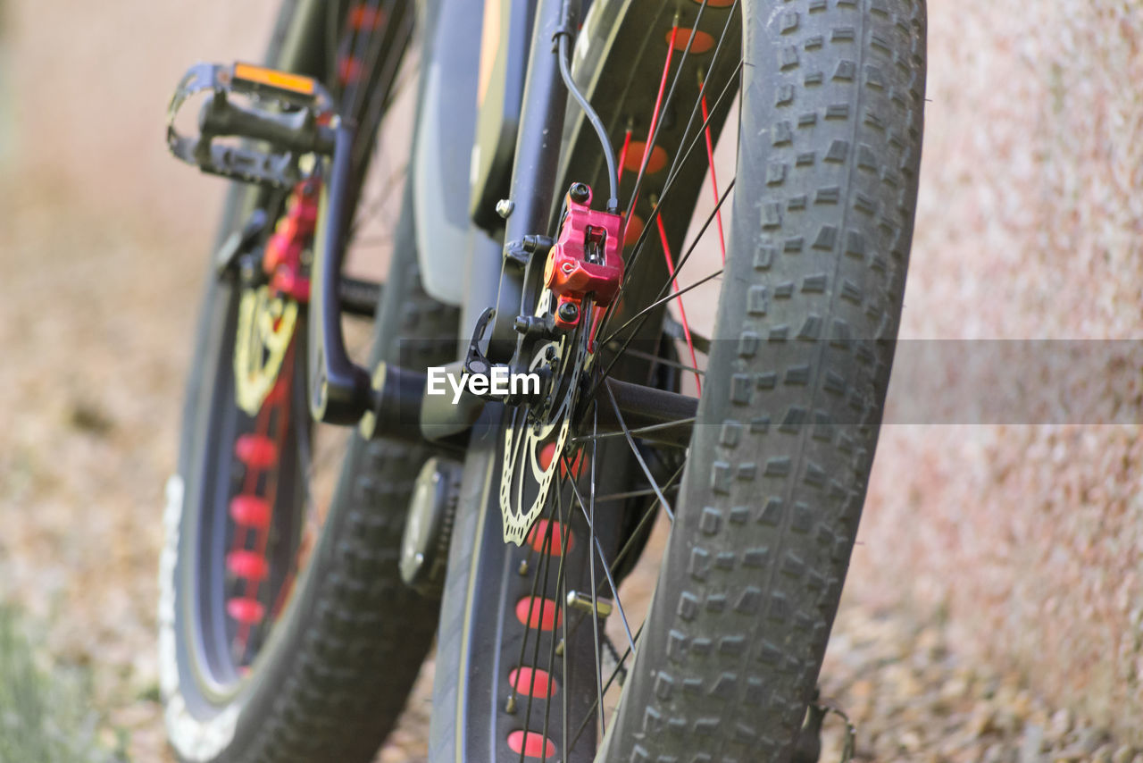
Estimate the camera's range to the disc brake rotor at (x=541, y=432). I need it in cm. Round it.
103 centimetres

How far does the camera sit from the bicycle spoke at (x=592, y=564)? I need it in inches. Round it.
40 inches

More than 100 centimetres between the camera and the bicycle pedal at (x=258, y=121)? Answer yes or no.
yes

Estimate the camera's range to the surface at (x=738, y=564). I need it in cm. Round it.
87 centimetres

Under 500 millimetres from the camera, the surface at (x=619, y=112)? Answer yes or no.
no

